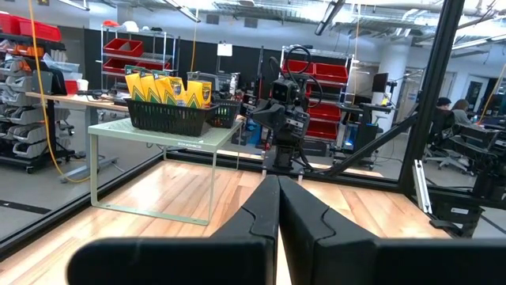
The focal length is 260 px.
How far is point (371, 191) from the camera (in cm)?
73.8
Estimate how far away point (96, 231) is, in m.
0.409
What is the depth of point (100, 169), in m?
2.593
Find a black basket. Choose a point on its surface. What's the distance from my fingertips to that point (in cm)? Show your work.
Where the fingertips would meet: at (278, 189), depth ≈ 11.0 cm
Black basket: at (172, 119), depth ≈ 46.0 cm
Ahead = object depth − fingertip depth = 46.0 − 11.0 = 35.0 cm
Right of the fingertips ≈ -15.8 cm
Down from the fingertips ≈ -6.5 cm
Straight-line distance = √(ahead² + right² + down²) = √(35.0² + (-15.8)² + (-6.5)²) = 38.9 cm
